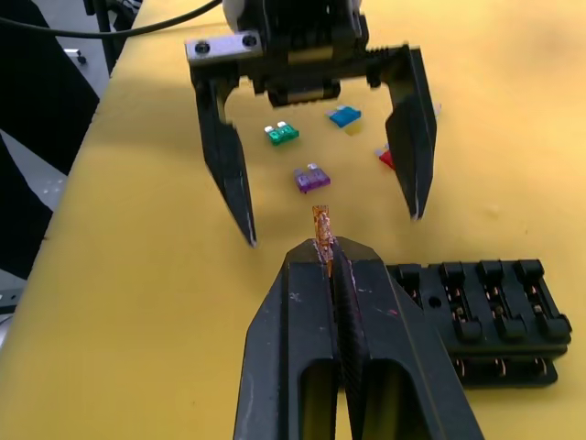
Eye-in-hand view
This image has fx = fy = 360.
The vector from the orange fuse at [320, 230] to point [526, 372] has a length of 11 cm.
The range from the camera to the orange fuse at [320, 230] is 10 cm.
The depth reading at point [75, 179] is 23 cm.
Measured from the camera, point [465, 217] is 19 cm away.
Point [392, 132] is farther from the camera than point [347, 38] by 4 cm.
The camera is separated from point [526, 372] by 14 cm.
